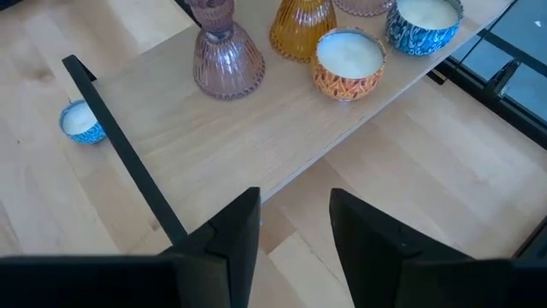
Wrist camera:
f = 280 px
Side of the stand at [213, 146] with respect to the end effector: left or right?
For the stand at [213, 146], it's left.
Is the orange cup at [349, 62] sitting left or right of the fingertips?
Right!
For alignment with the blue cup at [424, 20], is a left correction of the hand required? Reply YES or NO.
NO
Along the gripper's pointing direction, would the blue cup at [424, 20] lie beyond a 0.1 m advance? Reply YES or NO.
YES
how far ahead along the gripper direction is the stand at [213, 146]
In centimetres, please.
It's 12.8 cm.
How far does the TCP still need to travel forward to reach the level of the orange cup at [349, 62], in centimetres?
14.4 cm in the pointing direction.
